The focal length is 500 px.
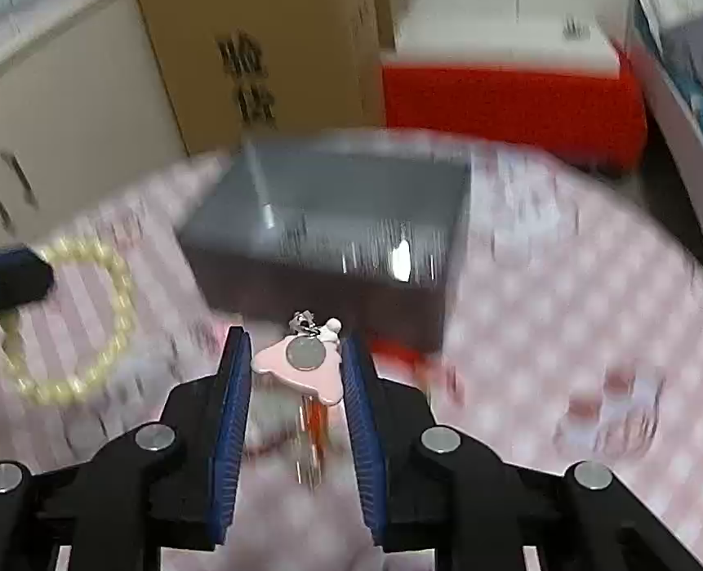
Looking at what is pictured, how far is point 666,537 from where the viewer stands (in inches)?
2.27

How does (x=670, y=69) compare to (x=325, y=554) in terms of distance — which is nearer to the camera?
(x=325, y=554)

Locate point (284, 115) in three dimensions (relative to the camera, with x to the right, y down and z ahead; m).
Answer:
(-0.141, -0.365, 1.035)

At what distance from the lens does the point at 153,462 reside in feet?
0.237

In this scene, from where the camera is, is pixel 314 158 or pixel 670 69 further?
pixel 670 69

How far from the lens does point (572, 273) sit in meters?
0.289

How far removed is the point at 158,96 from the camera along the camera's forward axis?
1.037m

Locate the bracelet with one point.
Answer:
(73, 315)

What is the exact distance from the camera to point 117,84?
2.949 ft

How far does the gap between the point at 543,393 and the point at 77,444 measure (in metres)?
0.251

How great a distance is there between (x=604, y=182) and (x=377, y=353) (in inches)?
54.31

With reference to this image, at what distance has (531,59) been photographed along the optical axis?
3.876ft

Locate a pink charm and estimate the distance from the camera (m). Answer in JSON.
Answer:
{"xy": [301, 364], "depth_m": 0.130}

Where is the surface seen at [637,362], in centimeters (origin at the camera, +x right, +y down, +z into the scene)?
(15.8, 4.6, 24.4)

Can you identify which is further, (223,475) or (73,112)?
(73,112)

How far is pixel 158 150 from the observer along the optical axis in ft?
3.543

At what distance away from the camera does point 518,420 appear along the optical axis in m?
0.236

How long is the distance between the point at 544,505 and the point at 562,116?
54.22 inches

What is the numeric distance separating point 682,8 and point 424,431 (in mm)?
1525
